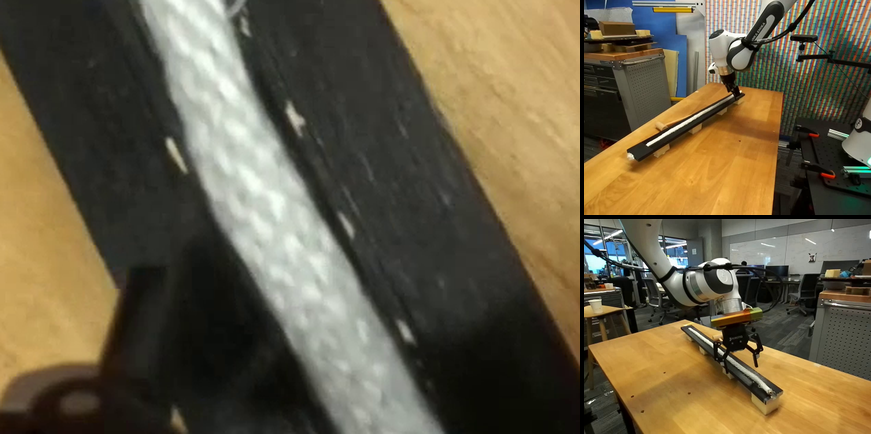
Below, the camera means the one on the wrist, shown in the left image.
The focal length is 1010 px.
Operator: How far does pixel (67, 423) lie from the point of view of this shot? Answer in a sentence.
Robot: It's roughly 110 millimeters from the lens.
Operator: Tell me the distance from the camera to pixel (314, 281). Tell me briefly.
Robot: Around 175 millimeters.
Operator: What's the z-distance of pixel (241, 124) from the camera? Answer in a sentence.
Robot: It's about 178 millimeters away.
